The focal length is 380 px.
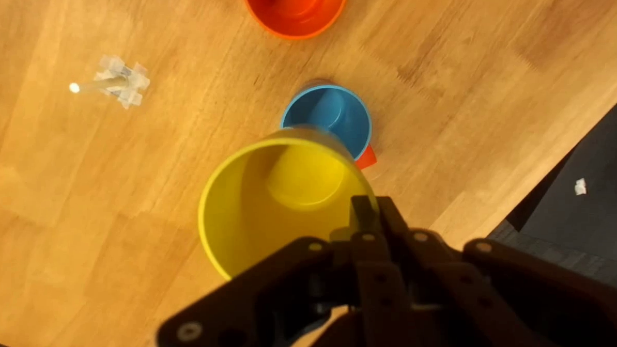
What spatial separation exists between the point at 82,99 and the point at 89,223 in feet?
0.489

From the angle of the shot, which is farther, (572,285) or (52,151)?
(52,151)

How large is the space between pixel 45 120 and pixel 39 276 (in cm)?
21.1

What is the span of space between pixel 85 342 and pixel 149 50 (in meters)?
0.414

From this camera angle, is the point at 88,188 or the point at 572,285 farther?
the point at 88,188

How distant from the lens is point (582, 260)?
4.745 feet

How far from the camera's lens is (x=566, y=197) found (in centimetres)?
75.9

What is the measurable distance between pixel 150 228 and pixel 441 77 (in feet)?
1.208

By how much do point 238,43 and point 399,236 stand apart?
11.67 inches

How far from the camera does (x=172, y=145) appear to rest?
0.407 meters

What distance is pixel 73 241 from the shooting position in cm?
44.9

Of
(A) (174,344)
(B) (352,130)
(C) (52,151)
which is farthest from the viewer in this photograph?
(C) (52,151)

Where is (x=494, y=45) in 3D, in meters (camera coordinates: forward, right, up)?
(0.385, 0.186, 0.128)

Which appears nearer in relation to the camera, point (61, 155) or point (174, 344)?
point (174, 344)

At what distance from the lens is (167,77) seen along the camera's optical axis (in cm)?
37.8

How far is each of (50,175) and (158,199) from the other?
11.8 centimetres

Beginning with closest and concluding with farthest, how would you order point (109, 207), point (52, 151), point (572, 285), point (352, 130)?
1. point (572, 285)
2. point (352, 130)
3. point (52, 151)
4. point (109, 207)

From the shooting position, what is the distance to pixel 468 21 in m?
0.373

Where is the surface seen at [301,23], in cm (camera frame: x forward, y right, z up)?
(33.8, -0.6, 13.3)

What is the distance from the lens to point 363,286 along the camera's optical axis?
0.094 m

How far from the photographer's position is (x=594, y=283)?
10.4 centimetres

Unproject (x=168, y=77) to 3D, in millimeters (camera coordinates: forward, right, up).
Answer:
(378, -140, 96)

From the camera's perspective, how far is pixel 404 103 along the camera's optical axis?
403 millimetres
